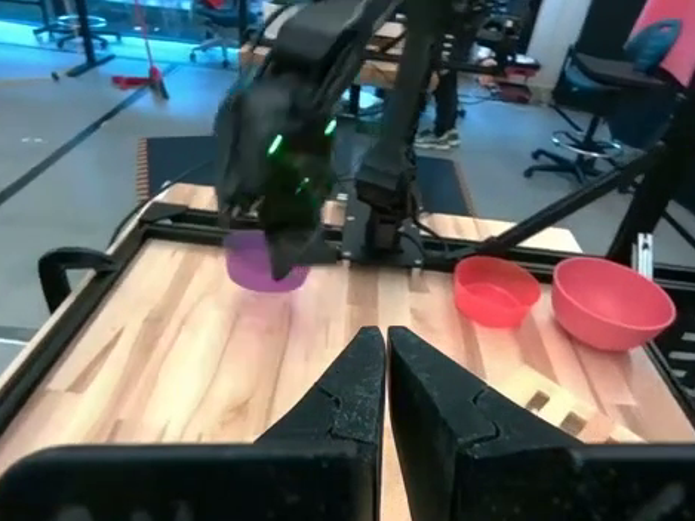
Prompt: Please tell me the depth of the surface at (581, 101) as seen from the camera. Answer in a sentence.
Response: In camera coordinates, the surface at (581, 101) has a depth of 4.24 meters.

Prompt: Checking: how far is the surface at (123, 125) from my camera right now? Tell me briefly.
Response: The depth at the surface at (123, 125) is 3.49 meters.

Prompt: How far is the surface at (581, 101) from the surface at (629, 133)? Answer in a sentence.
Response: Going straight from the surface at (581, 101) to the surface at (629, 133) covers 0.80 meters.

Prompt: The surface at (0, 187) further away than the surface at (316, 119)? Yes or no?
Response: Yes

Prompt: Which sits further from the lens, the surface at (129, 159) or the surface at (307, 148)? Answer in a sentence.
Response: Out of the surface at (307, 148) and the surface at (129, 159), the one further from the camera is the surface at (129, 159).

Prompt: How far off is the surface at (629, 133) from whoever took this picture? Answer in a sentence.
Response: By my estimate, the surface at (629, 133) is 3.59 meters from the camera.

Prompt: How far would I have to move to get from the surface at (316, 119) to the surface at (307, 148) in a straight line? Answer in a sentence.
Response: The distance of the surface at (316, 119) from the surface at (307, 148) is about 0.03 meters.

